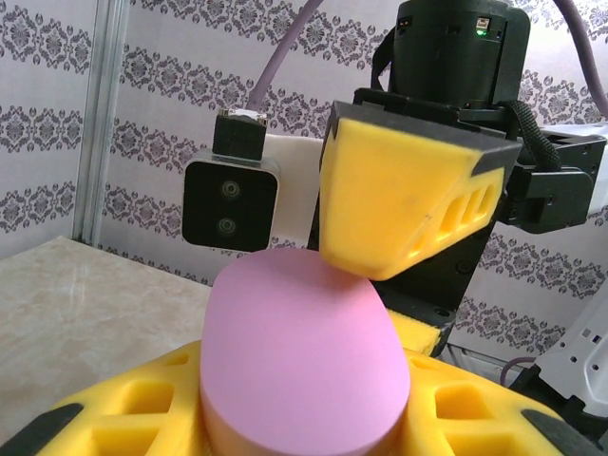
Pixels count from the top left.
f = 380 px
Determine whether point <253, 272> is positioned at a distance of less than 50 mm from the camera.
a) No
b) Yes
a

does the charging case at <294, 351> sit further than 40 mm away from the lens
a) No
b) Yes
b

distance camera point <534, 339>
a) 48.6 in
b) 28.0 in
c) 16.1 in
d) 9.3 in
b

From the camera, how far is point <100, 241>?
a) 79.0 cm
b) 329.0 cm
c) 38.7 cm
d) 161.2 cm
a

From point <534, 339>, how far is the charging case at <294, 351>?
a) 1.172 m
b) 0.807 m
b

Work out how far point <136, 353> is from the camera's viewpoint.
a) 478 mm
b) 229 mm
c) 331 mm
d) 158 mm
a

